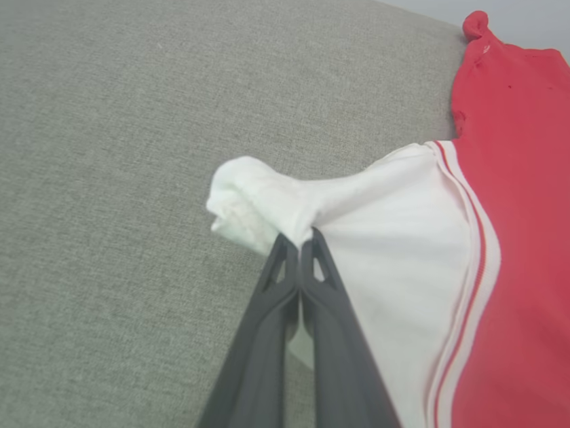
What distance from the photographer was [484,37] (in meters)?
0.34

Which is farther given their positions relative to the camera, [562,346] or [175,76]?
[175,76]

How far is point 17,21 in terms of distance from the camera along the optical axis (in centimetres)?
26.7

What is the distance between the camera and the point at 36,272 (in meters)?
0.16

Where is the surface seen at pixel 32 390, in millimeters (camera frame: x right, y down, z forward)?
(-101, 71, 138)

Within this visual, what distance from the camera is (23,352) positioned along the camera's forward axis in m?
0.14

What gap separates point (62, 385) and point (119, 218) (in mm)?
78

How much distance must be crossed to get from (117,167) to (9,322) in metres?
0.09

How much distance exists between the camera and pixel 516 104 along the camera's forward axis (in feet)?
0.92

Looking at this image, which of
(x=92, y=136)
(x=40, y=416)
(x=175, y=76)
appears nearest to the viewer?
(x=40, y=416)

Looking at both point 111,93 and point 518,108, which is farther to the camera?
point 518,108

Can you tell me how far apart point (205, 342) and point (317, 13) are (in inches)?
12.72

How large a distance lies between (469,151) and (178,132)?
19.9cm

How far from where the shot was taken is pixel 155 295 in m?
0.16

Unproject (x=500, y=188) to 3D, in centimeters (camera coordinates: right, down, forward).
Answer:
(14.8, -1.8, 21.5)

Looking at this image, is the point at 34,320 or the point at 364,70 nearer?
the point at 34,320

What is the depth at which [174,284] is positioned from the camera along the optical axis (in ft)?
0.55

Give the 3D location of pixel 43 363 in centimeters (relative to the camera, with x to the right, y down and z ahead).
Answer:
(-10.1, 6.2, 14.4)

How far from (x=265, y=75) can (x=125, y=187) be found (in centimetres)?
13.3

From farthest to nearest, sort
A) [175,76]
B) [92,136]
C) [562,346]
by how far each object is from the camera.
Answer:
[175,76] > [92,136] > [562,346]

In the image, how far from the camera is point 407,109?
0.822 ft

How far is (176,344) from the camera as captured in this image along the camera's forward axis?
0.15m

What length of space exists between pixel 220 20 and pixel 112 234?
21.8cm
